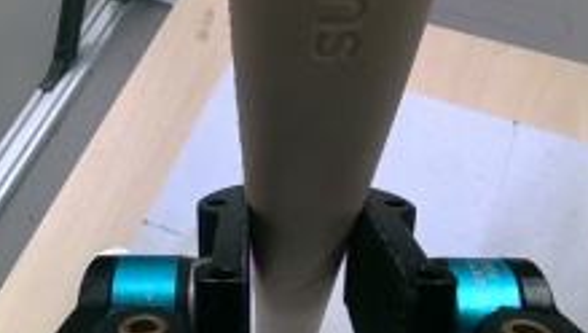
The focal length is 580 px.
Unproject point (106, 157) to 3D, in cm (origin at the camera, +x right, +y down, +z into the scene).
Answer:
(-16.5, -0.8, 49.9)

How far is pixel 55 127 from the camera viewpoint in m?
1.257

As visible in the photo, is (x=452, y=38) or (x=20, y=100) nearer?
(x=452, y=38)

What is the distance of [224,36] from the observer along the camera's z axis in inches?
22.31

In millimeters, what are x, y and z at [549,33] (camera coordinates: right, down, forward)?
(596, -310, 1448)

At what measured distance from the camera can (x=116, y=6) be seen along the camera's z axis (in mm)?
1444

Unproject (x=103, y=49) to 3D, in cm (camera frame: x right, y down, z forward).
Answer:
(-45.8, -27.9, 138.2)

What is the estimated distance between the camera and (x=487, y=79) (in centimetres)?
55.2

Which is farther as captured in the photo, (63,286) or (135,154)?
(135,154)

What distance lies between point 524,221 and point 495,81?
0.147m

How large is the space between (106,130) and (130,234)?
0.114 m

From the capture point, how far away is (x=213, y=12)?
0.585 meters

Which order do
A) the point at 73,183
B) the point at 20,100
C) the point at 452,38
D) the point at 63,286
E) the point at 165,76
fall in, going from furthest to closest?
1. the point at 20,100
2. the point at 452,38
3. the point at 165,76
4. the point at 73,183
5. the point at 63,286

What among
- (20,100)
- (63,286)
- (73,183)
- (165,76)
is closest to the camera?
(63,286)

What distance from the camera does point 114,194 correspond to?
1.562 ft

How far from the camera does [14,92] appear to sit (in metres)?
1.288

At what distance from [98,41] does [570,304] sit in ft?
4.030

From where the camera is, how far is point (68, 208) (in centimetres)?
47.4

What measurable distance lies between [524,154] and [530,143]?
1.2 centimetres

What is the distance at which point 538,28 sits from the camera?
57.24 inches

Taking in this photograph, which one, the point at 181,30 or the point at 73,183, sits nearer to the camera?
the point at 73,183

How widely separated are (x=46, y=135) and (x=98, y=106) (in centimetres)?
13.2

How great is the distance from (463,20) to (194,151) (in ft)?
3.740
